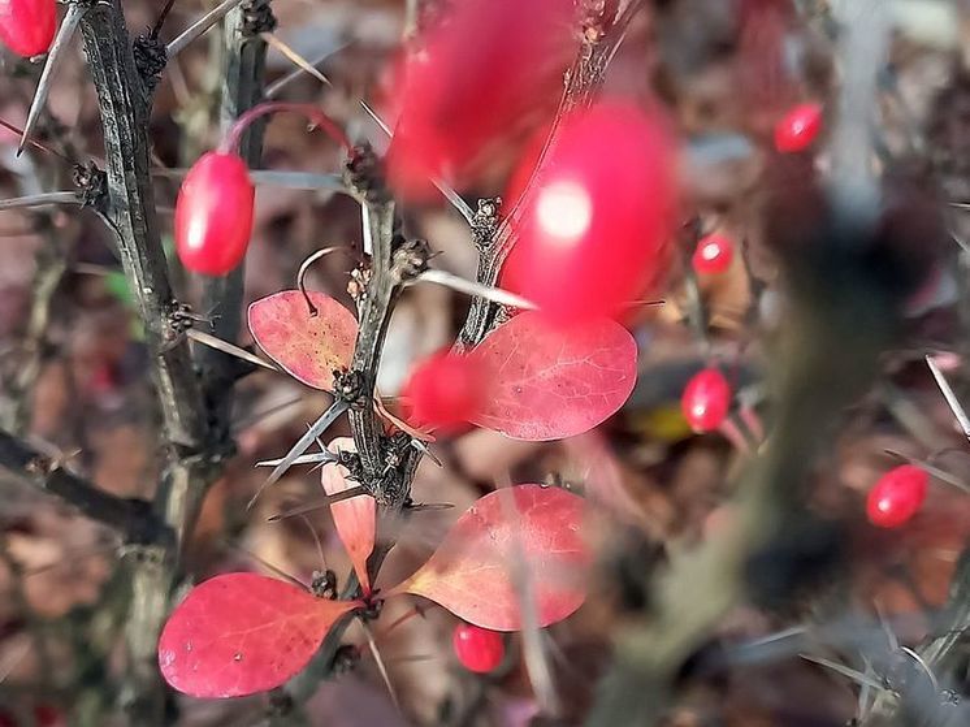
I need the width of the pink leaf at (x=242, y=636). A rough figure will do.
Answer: 1 cm
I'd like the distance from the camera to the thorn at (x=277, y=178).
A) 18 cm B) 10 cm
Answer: B
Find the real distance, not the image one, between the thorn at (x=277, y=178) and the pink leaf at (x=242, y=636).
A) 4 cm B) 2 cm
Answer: A
